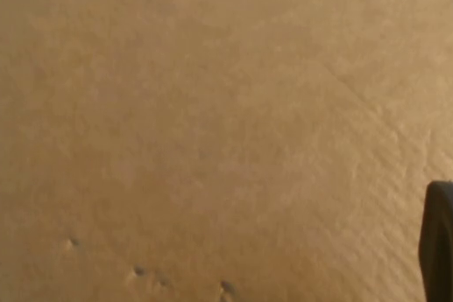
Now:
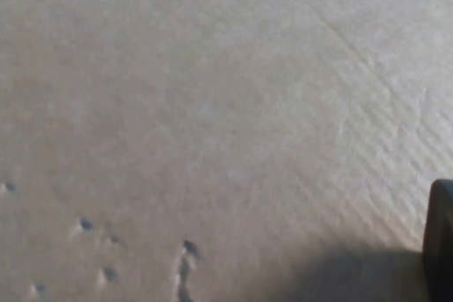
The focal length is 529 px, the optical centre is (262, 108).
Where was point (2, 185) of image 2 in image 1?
[68, 241]
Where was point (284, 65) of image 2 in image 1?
[300, 118]
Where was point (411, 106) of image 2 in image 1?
[418, 147]
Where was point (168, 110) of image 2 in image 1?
[202, 167]
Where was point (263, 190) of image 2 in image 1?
[287, 233]
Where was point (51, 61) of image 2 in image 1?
[102, 132]
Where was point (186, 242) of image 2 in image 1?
[223, 282]
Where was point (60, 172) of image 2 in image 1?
[115, 227]
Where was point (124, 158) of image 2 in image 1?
[167, 211]
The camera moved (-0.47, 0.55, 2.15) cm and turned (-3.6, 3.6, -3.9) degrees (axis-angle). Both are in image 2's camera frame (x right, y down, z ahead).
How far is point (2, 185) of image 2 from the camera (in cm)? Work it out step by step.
Match in image 1: (68, 241)
Lens distortion: small
Corrected for the turn = (68, 241) rotated by (3.6, -3.6, 3.9) degrees = (25, 194)
Shift in x = 25 - 2 = 23 px
Pixels from centre = 25 - 262 = -237 px
Depth = (focal length * move right - pixels from centre * move ahead) / shift = (529 * (-0.47) - (-237) * 2.15) / 23 = (-248.63 - (-509.55)) / 23 = 260.92 / 23 = 11.3 cm
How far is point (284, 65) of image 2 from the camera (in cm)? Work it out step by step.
Match in image 1: (300, 118)
Lens distortion: small
Corrected for the turn = (300, 118) rotated by (3.6, -3.6, 3.9) degrees = (267, 86)
Shift in y = 86 - 65 = 21 px
Pixels from centre = 86 - 108 = -22 px
Depth = (focal length * move down - pixels from centre * move ahead) / shift = (529 * 0.55 - (-22) * 2.15) / 21 = (290.95 - (-47.3)) / 21 = 338.25 / 21 = 16.1 cm
